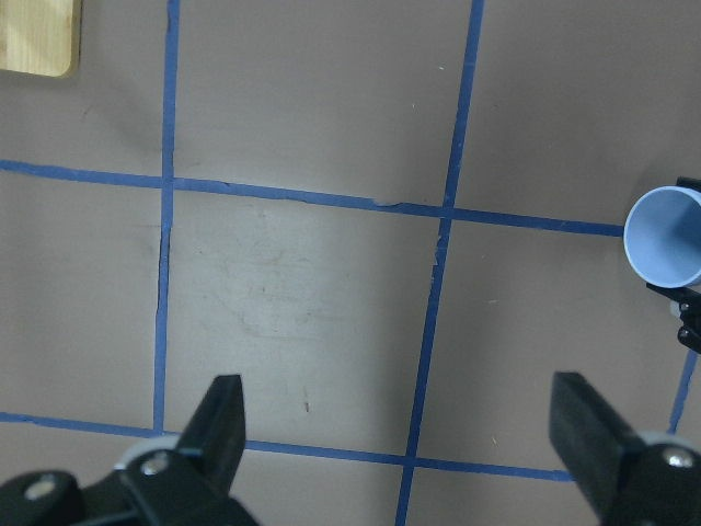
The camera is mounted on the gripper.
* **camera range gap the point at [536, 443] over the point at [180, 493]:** 15 in
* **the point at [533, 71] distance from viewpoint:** 16 in
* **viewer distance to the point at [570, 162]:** 17 in
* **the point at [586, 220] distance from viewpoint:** 17 in
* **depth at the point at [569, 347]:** 18 in
